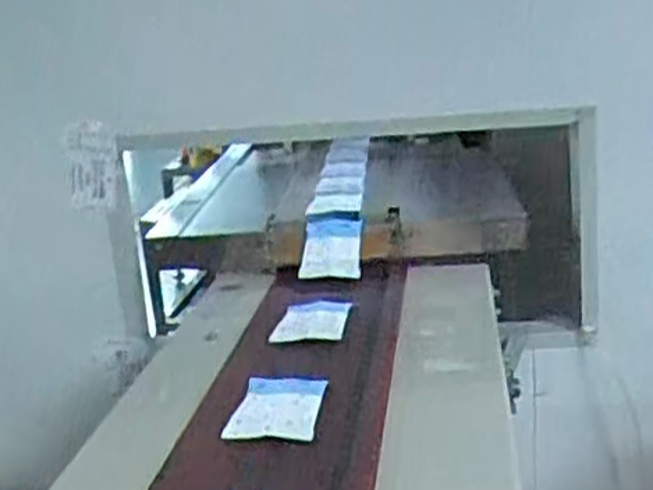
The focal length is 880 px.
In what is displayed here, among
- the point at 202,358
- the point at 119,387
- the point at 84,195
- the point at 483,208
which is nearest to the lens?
the point at 202,358

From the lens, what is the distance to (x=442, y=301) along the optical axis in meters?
1.370

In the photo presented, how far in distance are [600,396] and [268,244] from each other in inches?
25.78

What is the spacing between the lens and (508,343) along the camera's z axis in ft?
4.598

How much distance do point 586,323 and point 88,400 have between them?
0.872 metres

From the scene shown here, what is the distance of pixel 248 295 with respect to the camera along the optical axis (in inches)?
49.89

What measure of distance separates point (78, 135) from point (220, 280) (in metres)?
0.307

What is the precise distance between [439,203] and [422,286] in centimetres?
46.4

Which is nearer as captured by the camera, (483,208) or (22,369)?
(22,369)

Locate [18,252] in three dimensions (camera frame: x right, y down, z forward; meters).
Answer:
(-0.548, 0.014, 1.542)

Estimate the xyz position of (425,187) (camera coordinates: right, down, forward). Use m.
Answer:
(0.187, -0.110, 1.675)

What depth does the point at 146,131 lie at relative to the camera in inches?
55.30

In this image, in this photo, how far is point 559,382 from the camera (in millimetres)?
1487

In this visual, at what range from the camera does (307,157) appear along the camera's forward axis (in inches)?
74.26

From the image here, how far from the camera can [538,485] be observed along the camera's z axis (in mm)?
1656

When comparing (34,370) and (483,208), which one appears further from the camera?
(483,208)

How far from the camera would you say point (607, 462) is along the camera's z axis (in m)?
1.667

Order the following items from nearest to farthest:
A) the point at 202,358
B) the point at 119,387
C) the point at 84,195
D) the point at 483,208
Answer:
the point at 202,358 < the point at 84,195 < the point at 119,387 < the point at 483,208

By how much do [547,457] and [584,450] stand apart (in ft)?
0.232

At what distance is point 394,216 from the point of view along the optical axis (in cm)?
135.4

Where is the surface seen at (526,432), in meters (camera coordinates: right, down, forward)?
(0.353, 0.330, 1.563)

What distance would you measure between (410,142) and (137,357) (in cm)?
57.6

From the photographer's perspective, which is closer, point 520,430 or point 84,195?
point 84,195
